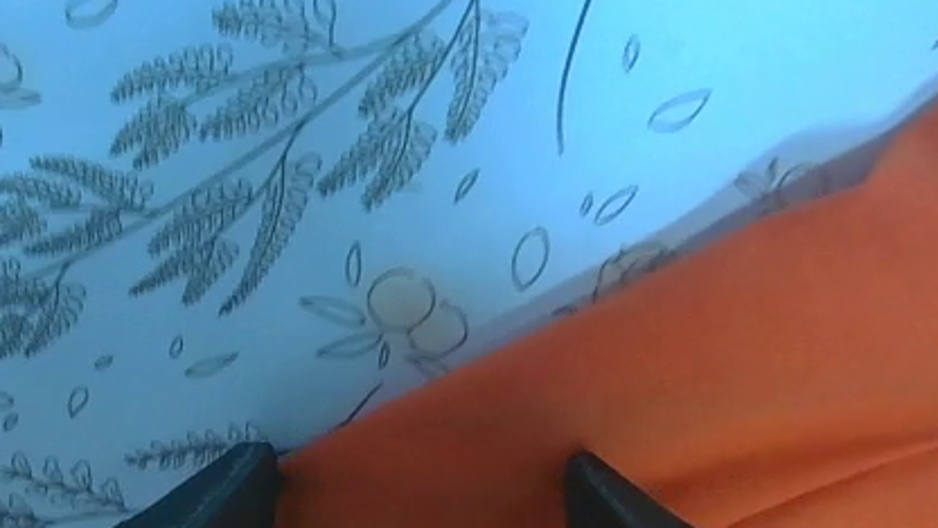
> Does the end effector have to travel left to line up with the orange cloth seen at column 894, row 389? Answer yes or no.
no
